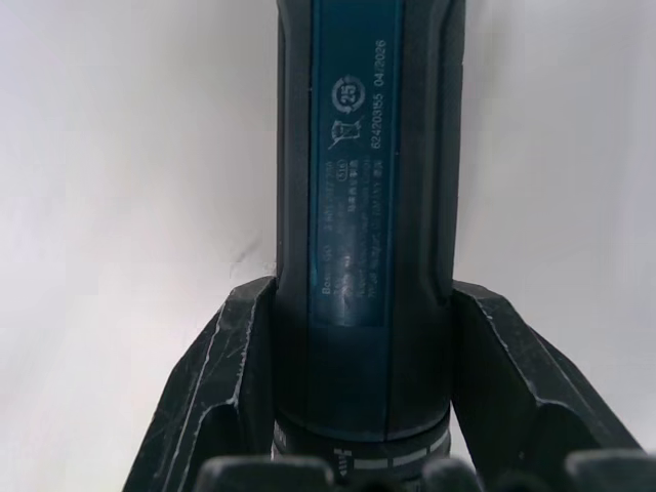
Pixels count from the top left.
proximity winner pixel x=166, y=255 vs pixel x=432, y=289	pixel x=432, y=289
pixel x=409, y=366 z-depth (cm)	7.2
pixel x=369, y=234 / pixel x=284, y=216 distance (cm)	1.6
